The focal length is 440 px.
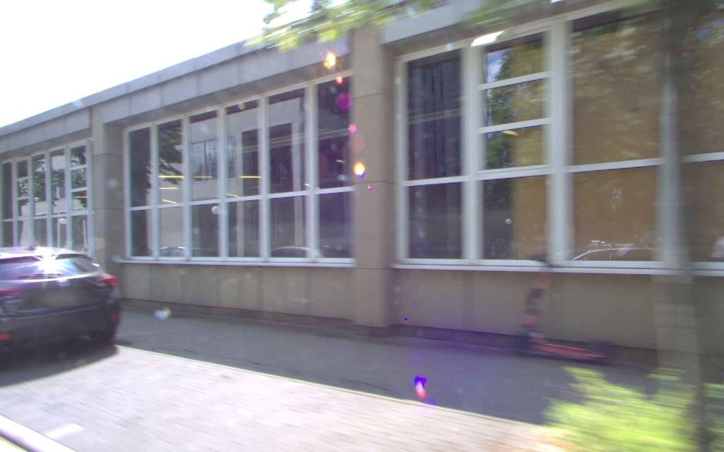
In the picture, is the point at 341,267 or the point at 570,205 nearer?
the point at 570,205

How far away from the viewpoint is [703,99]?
6.75ft

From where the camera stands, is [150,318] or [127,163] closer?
[150,318]

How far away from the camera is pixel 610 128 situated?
17.5 ft

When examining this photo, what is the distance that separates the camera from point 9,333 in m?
5.38

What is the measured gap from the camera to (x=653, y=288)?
15.7 feet

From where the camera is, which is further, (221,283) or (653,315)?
(221,283)

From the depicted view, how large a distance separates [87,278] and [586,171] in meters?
6.67

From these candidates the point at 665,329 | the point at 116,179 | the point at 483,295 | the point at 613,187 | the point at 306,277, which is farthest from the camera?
the point at 116,179

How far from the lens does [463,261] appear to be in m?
6.26

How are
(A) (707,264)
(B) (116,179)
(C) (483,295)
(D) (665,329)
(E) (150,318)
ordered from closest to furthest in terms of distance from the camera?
(A) (707,264)
(D) (665,329)
(C) (483,295)
(E) (150,318)
(B) (116,179)

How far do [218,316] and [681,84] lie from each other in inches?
328

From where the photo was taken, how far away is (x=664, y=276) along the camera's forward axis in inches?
185

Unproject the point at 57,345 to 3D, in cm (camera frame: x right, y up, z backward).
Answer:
(-457, -173, -678)

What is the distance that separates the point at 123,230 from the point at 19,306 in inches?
230

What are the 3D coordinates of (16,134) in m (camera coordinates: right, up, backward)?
(-10.08, 2.55, -13.52)

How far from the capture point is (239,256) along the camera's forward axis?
8870 mm

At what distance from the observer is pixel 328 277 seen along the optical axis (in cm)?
740

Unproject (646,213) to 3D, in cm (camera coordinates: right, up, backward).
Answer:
(337, 14, -506)

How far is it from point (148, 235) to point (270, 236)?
4596mm

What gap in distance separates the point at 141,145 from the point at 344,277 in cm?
753

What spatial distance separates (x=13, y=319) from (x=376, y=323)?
14.7 feet

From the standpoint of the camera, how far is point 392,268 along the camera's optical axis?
6558 mm
